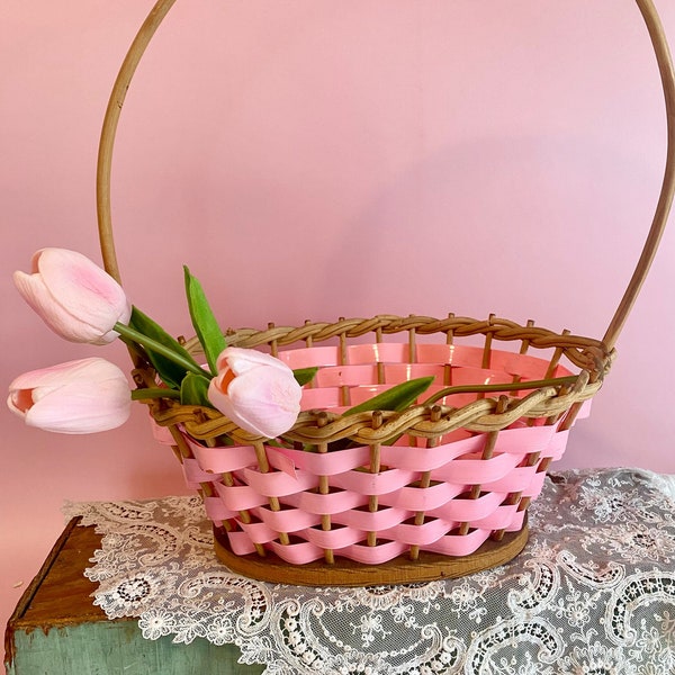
<question>depth check: the basket base vs the surface at (167, 473), which is farther</question>
<answer>the surface at (167, 473)</answer>
<question>Is the surface at (216, 158) farther from the camera than the surface at (621, 561), or is it the other way around?</question>
<answer>the surface at (216, 158)</answer>
<question>need distance the green leaf at pixel (204, 321) to the basket base at pixel (371, 573)
[inches] Round it.</question>
<answer>6 inches</answer>
<question>Measure the surface at (216, 158) to the surface at (621, 561), straight line. [inches] Round it.</question>
<answer>15 inches</answer>
<question>Camera distance of the green leaf at pixel (204, 321) in inches? Round it.</question>
<answer>21 inches</answer>
